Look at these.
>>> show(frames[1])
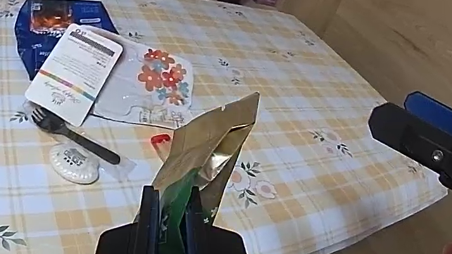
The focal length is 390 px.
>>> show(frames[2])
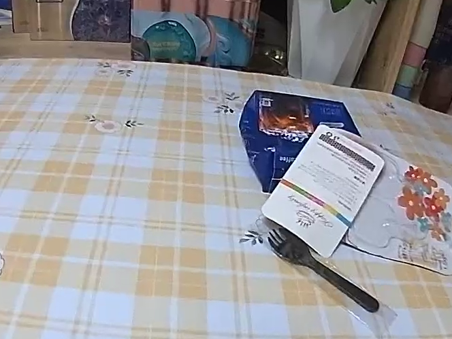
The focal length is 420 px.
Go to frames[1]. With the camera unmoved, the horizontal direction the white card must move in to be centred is right.
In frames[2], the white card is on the right.
